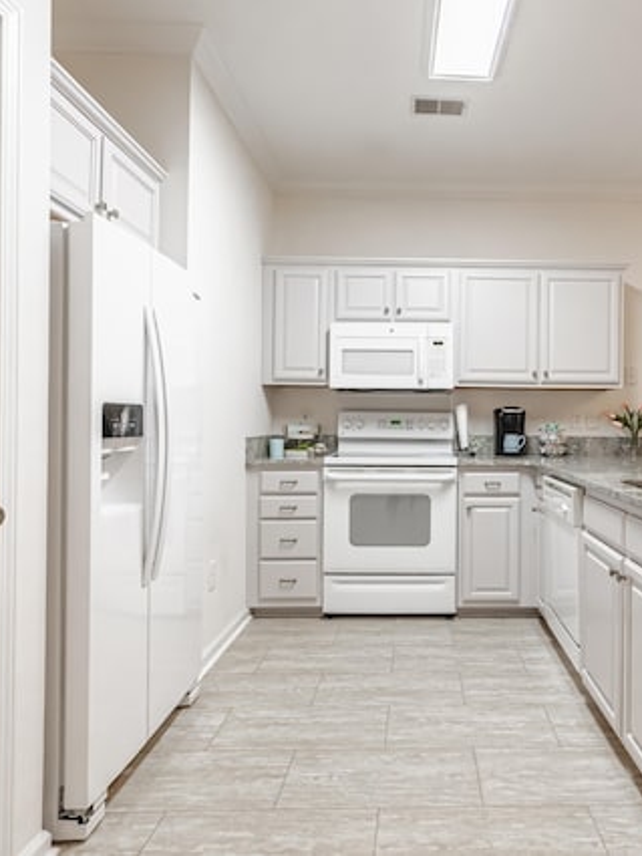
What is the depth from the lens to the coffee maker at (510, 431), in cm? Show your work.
Opposite edges: (509, 406), (509, 455)
Real size parallel to the image plane ≈ 32.1 cm
Size in the image = 455 − 406 = 49 px
Focal length ≈ 730 px
Distance from the camera = focal length × real size ÷ size in the image = 730 × 32.1 ÷ 49 = 478.2 cm
